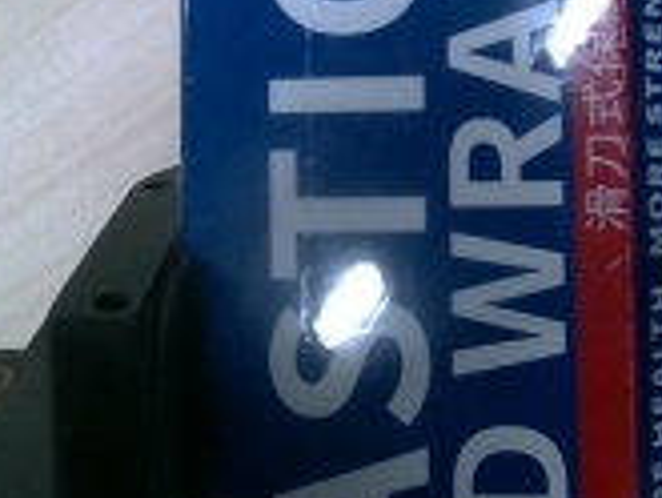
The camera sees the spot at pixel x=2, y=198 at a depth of 175 mm.
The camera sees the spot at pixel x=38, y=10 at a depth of 168 mm.
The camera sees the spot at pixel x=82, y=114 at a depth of 173 mm.
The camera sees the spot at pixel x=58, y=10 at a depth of 168 mm.
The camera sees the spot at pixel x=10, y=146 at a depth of 173 mm.
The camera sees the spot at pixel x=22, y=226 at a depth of 176 mm.
